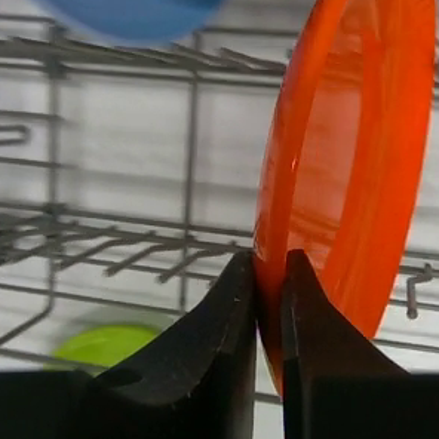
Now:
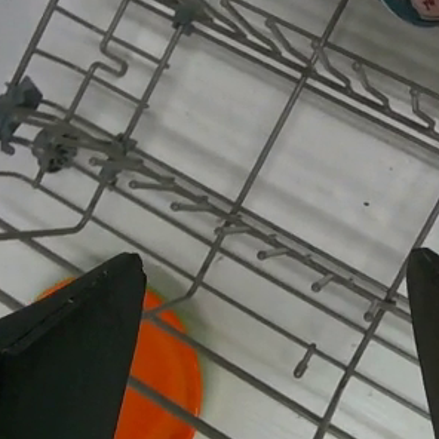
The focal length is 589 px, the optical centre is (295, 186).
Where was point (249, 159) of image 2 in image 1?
[182, 170]
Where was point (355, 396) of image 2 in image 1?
hidden
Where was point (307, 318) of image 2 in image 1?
hidden
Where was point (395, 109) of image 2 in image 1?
hidden
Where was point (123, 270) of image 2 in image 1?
on the gripper
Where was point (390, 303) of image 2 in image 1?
hidden
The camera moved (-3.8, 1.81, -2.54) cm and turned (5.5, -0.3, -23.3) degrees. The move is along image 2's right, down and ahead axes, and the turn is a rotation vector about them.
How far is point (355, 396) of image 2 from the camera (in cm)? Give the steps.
Same point in image 1: hidden, so can't triangulate
Depth by eye ≈ 38.4 cm
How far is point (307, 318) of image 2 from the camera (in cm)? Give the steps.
Same point in image 1: hidden, so can't triangulate
Depth by eye ≈ 39.1 cm
